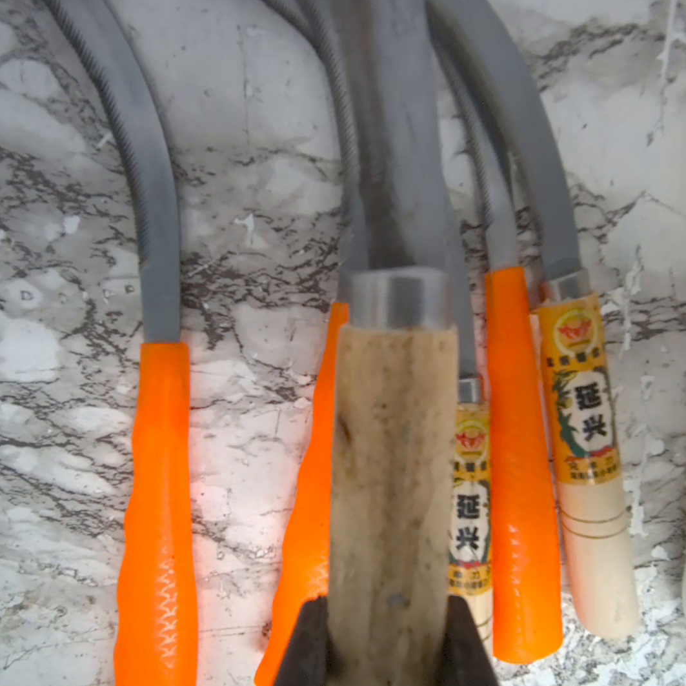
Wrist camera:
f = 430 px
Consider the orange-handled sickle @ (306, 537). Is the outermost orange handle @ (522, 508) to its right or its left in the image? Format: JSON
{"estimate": "right"}
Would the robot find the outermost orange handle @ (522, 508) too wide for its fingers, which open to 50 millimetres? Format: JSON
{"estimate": false}
